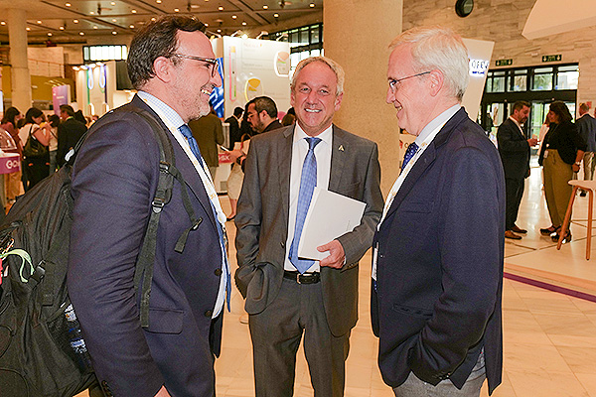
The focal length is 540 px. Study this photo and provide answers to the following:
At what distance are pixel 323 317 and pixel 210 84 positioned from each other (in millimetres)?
1238

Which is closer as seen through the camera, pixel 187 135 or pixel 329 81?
pixel 187 135

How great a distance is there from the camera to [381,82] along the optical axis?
659cm

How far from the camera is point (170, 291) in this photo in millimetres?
1473

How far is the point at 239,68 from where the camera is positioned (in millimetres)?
12203

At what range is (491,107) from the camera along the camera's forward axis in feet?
65.3

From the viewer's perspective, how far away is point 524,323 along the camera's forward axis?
4535 mm

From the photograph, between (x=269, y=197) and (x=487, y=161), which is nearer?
(x=487, y=161)

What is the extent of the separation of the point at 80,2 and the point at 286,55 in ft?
35.9

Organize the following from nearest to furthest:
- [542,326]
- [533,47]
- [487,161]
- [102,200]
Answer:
[102,200], [487,161], [542,326], [533,47]

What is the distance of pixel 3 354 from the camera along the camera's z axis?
1.37 meters

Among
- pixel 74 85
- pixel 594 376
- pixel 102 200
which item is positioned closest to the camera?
pixel 102 200

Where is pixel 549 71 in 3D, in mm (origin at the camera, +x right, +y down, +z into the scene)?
(8332, -4191, 17719)

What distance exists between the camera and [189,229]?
4.80ft

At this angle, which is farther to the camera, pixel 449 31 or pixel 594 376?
pixel 594 376

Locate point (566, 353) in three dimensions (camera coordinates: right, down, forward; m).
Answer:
(1.97, 1.14, 3.93)

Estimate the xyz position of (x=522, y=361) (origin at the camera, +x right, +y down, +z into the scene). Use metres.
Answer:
(1.59, 1.15, 3.78)

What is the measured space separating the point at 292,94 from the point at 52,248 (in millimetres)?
1491

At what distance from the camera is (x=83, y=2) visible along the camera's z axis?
19781 millimetres

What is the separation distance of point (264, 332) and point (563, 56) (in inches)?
695

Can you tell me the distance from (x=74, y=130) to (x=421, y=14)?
14.5 metres

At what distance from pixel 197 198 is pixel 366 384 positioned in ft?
7.71

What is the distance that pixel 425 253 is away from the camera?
163cm
